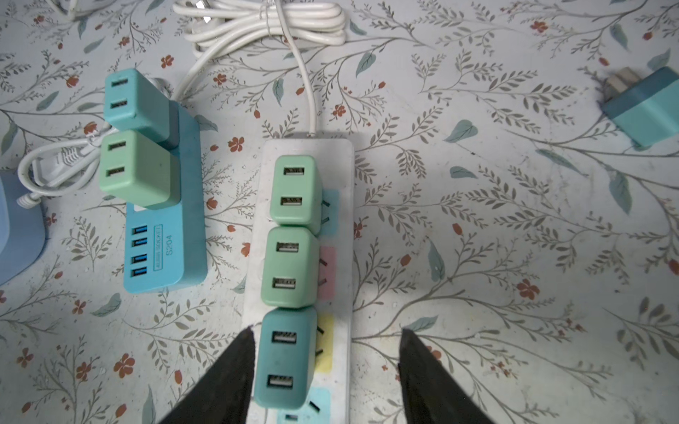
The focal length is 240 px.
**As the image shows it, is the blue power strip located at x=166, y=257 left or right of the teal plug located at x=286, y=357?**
left

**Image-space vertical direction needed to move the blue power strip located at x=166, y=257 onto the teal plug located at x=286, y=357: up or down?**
down

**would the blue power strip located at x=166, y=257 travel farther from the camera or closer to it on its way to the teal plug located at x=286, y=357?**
closer

